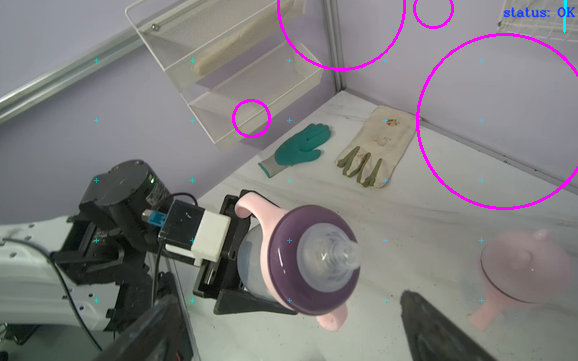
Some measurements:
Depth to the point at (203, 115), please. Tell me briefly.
I'd say 601 mm.

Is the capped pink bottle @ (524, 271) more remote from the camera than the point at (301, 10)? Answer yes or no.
No

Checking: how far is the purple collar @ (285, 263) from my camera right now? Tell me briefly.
144 mm or so.

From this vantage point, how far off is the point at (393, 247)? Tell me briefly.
It's 463 mm away.

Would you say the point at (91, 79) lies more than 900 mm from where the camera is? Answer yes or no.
No

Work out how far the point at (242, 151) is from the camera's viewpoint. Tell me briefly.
The depth is 749 mm.

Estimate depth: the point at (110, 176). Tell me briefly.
About 227 mm.

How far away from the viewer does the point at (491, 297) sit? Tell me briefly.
It's 285 mm away.

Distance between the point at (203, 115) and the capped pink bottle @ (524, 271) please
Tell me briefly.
Best guess: 635 mm.

